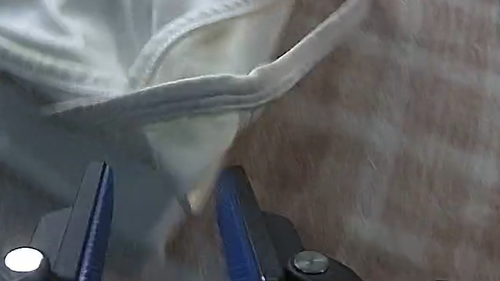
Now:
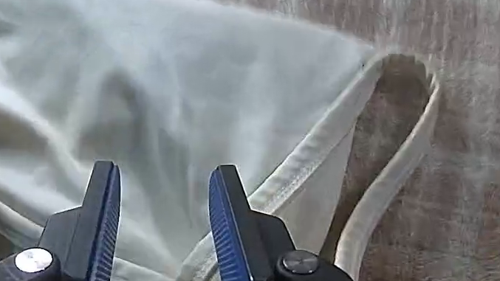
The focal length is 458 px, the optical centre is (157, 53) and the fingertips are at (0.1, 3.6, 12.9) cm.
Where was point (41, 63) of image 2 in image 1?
out of view
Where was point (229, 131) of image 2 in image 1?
out of view
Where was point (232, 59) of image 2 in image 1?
out of view
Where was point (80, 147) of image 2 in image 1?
[66, 1]
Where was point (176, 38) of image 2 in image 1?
out of view
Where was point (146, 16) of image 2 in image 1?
out of view
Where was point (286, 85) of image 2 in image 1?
out of view
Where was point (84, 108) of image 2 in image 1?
out of view
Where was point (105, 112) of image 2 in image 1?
out of view
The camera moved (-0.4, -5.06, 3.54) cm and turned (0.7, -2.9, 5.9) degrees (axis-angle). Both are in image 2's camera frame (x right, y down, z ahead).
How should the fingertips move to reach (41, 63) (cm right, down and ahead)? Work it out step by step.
In image 1: out of view, so can't triangulate
Estimated depth ≈ 20.3 cm
Right of the camera = (x - centre x) * depth / focal length = (41 - 157) * 20.3 / 458 = -5.1 cm
Down from the camera = (y - centre y) * depth / focal length = (63 - 53) * 20.3 / 458 = 0.4 cm
Offset = (right, down, depth) - fingertips = (-5.1, 0.4, 20.3) - (0.1, 3.6, 12.9) = (-5.2, -3.2, 7.4) cm
Would the fingertips close on that exact spot? no
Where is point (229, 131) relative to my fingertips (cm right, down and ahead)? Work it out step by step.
In image 1: out of view, so can't triangulate
Estimated depth ≈ 16.1 cm
Right of the camera = (x - centre x) * depth / focal length = (229 - 157) * 16.1 / 458 = 2.5 cm
Down from the camera = (y - centre y) * depth / focal length = (131 - 53) * 16.1 / 458 = 2.7 cm
Offset = (right, down, depth) - fingertips = (2.5, 2.7, 16.1) - (0.1, 3.6, 12.9) = (2.4, -0.9, 3.2) cm
Would the fingertips close on that exact spot? no
